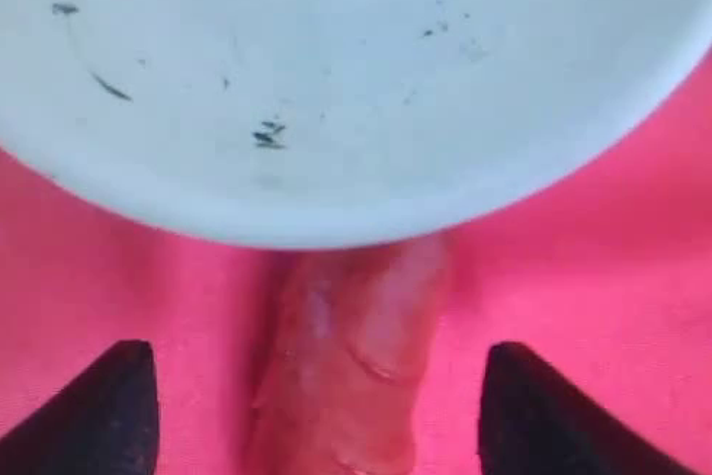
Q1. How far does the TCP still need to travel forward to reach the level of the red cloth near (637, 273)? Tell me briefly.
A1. 2.5 cm forward.

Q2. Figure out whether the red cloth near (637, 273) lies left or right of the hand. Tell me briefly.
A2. The answer is right.

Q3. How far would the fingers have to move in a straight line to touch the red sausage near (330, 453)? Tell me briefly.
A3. It's 1.0 cm.

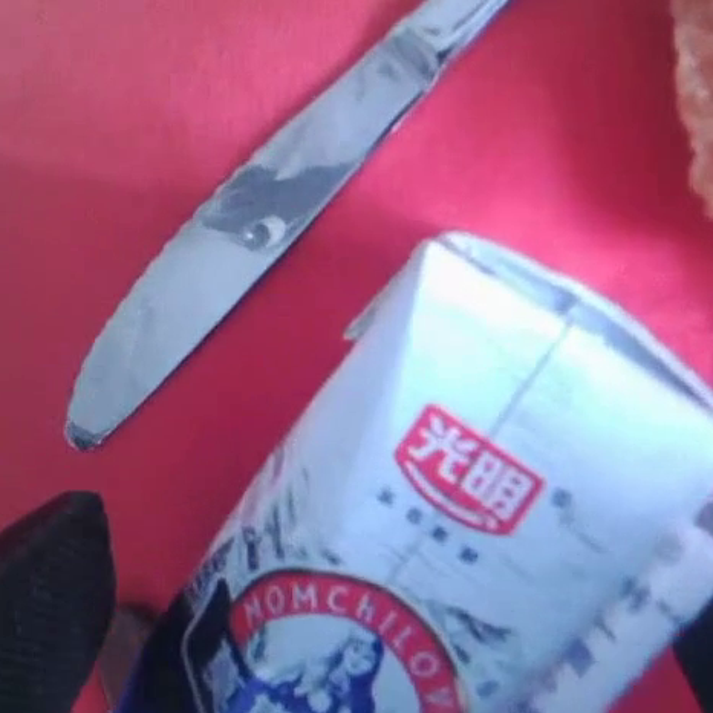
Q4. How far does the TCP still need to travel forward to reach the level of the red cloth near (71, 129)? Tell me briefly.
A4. 4.5 cm forward.

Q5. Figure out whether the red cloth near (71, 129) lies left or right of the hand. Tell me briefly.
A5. The answer is left.

